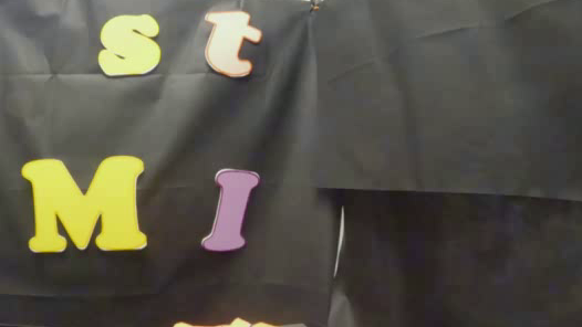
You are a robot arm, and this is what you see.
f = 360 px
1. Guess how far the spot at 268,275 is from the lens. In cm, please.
110.5
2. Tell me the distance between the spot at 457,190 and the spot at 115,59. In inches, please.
39.3
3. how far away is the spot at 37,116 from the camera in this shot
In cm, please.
83.7
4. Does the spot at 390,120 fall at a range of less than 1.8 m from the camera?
yes
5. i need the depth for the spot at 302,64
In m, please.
1.187
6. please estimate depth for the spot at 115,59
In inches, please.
37.6
